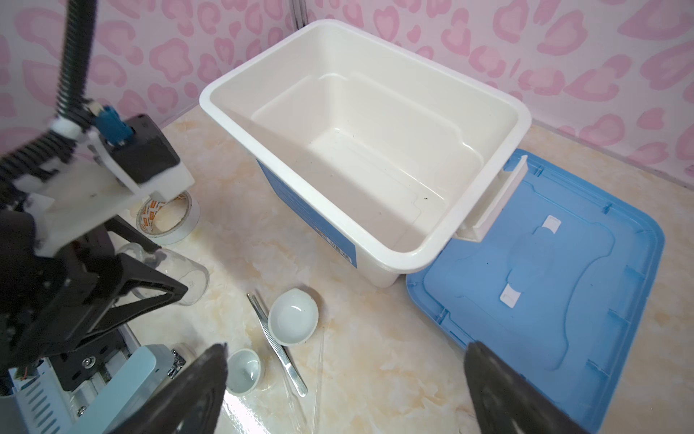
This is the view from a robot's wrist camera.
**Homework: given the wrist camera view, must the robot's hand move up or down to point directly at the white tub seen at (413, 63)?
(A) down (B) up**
(B)

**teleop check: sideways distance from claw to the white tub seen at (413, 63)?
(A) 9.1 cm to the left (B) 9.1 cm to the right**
(B)

